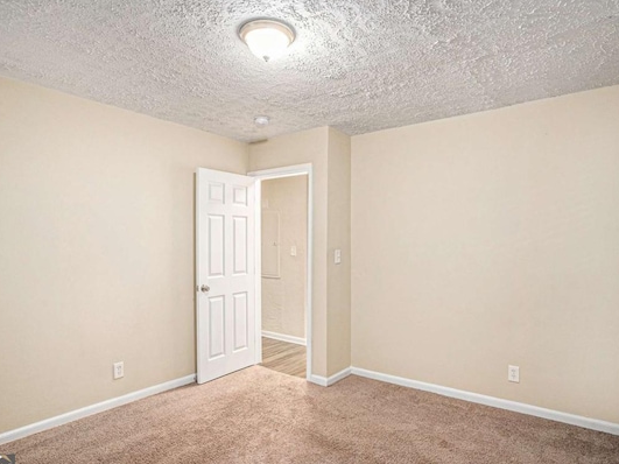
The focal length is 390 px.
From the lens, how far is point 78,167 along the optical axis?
3006 mm

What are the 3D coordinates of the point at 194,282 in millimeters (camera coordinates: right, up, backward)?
(-1127, -494, -3840)

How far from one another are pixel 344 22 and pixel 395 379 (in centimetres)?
311

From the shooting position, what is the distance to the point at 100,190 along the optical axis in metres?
3.14

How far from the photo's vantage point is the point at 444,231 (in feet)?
11.4

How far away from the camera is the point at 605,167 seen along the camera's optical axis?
2752 mm

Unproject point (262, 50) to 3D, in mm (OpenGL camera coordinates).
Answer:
(-239, 929, -1997)

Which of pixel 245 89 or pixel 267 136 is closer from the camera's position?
pixel 245 89

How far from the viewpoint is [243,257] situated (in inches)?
166

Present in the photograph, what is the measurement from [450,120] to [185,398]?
334 cm

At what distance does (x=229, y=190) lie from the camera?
4032mm

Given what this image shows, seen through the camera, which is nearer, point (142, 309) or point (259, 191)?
point (142, 309)

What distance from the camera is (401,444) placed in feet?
8.63

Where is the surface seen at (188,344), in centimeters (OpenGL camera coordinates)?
(-116, -108, -379)

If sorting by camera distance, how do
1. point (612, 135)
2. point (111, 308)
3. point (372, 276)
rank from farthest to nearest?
1. point (372, 276)
2. point (111, 308)
3. point (612, 135)

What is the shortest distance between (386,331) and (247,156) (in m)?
2.40

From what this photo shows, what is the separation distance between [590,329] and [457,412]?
1.16 metres

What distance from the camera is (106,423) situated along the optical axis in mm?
2934

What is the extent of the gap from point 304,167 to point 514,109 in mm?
1889

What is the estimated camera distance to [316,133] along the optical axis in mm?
3817

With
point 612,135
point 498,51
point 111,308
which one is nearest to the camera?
point 498,51

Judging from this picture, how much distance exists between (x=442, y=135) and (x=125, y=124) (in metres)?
2.74

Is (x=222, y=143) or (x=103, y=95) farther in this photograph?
(x=222, y=143)
